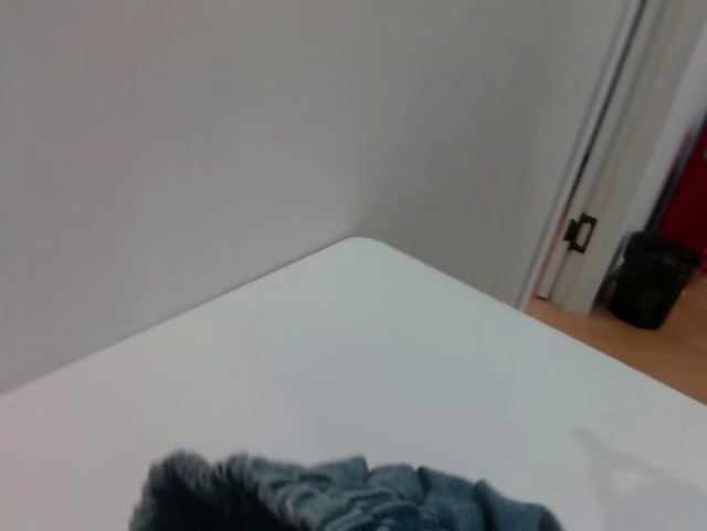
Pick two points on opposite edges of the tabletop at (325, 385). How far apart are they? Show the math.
Actual size ≈ 46.0 cm
Opposite edges: (24, 385), (663, 385)
Size in the image = 663 - 24 = 639 px
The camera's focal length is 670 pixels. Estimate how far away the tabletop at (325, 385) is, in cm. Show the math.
Depth = focal length · actual size / size in the image = 670 · 46.0 / 639 = 48.2 cm
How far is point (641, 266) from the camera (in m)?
2.141
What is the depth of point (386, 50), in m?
0.563
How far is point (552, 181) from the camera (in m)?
1.169
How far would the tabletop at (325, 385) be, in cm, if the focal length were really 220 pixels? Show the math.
Depth = focal length · actual size / size in the image = 220 · 46.0 / 639 = 15.8 cm
